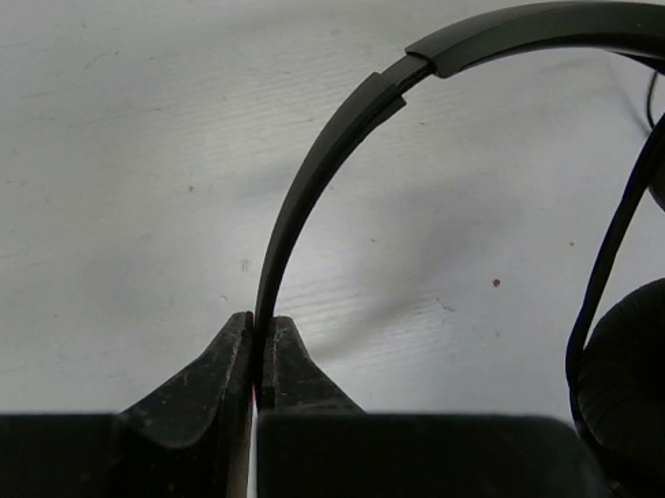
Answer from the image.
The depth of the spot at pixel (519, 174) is 29 cm.
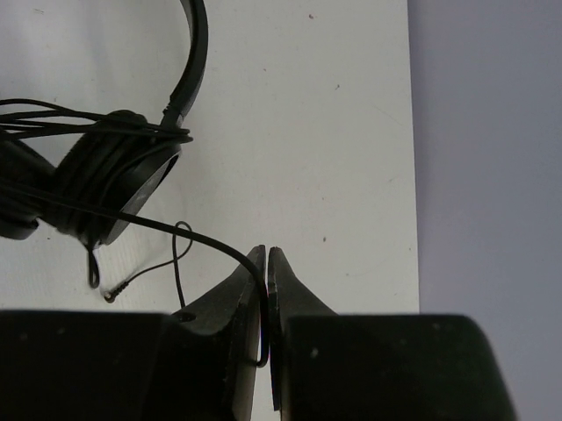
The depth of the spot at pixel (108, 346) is 3 cm.
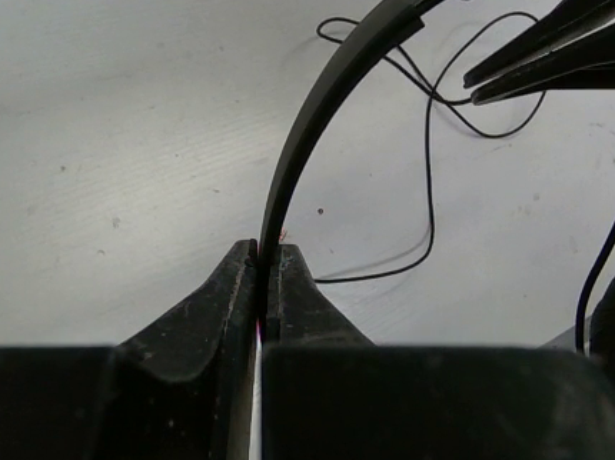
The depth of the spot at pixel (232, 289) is 11 cm.
